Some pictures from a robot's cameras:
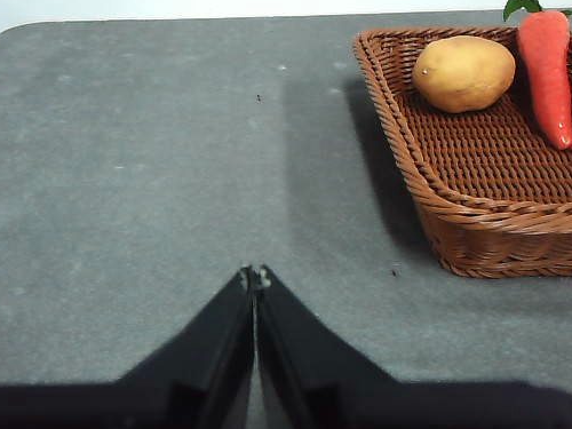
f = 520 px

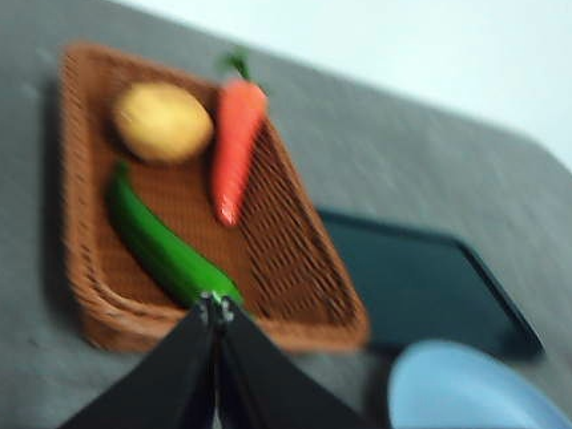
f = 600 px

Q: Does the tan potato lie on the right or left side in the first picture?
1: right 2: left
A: 1
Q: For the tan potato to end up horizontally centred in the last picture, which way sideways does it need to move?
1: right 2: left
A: 1
